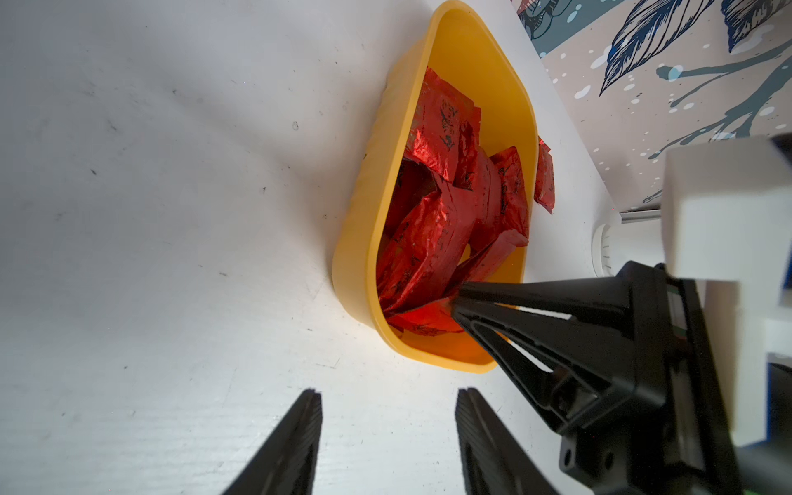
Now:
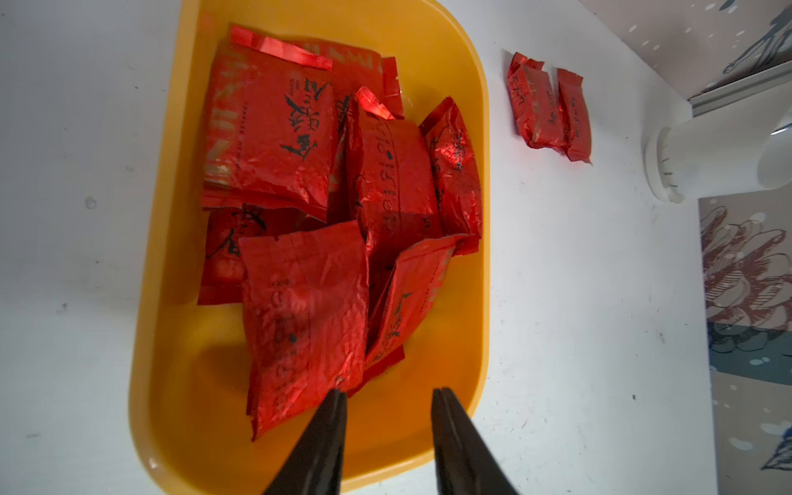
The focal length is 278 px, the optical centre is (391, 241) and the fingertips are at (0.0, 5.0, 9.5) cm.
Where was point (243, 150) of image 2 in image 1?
[425, 131]
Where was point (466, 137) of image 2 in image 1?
[521, 174]
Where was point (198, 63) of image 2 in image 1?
[421, 76]
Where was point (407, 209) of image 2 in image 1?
[490, 205]
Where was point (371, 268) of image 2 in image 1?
[473, 230]
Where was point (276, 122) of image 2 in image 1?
[437, 122]
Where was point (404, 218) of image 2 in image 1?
[488, 209]
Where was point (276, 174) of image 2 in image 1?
[436, 152]
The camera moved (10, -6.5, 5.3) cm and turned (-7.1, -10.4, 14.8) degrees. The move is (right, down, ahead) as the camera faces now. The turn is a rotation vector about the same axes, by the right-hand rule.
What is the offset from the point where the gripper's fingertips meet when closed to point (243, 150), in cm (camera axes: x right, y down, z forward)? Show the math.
Same point in image 1: (425, 131)
Lens distortion: small
Without the rotation = (425, 131) rotated by (7.1, 10.4, -14.8) degrees = (444, 72)
Disparity in x = 444 − 243 = 201 px
Pixels from centre = 444 − 391 = 53 px
Depth = (focal length × move right − pixels from centre × move ahead) / disparity = (278 × 10 − 53 × 5.3) / 201 = (2780 − 280.9) / 201 = 2499.1 / 201 = 12.4 cm
Right of the camera ≈ -6.6 cm
Down from the camera ≈ -3.8 cm
From the fingertips = (right, down, depth) − fingertips = (-6.6, -3.8, 12.4) − (0.0, 5.0, 9.5) = (-6.6, -8.8, 2.9) cm
Is that point where the fingertips would close? no
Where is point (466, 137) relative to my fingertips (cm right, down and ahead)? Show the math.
Same point in image 1: (521, 174)
Lens distortion: small
Without the rotation = (521, 174) rotated by (7.1, 10.4, -14.8) degrees = (566, 83)
Disparity in x = 566 − 466 = 100 px
Pixels from centre = 566 − 391 = 175 px
Depth = (focal length × move right − pixels from centre × move ahead) / disparity = (278 × 10 − 175 × 5.3) / 100 = (2780 − 927.5) / 100 = 1852.5 / 100 = 18.5 cm
Right of the camera ≈ 5.0 cm
Down from the camera ≈ -6.5 cm
From the fingertips = (right, down, depth) − fingertips = (5.0, -6.5, 18.5) − (0.0, 5.0, 9.5) = (5.0, -11.5, 9.0) cm
Is that point where the fingertips would close? no
